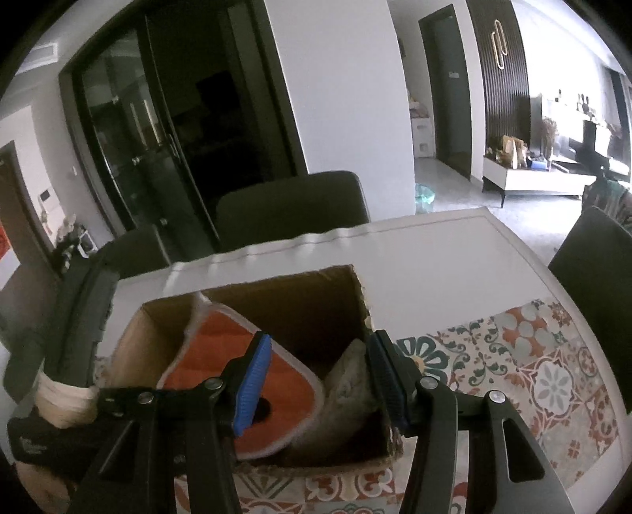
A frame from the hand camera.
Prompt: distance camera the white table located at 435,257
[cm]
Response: About 39.9 cm.

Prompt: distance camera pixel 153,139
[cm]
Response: About 110.3 cm.

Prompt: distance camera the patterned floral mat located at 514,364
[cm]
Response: About 21.9 cm.

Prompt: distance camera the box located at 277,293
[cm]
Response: About 20.4 cm.

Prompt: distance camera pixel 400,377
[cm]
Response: About 8.3 cm.

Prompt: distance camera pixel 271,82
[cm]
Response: About 94.2 cm.

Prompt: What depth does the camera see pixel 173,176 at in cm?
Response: About 128.4 cm.

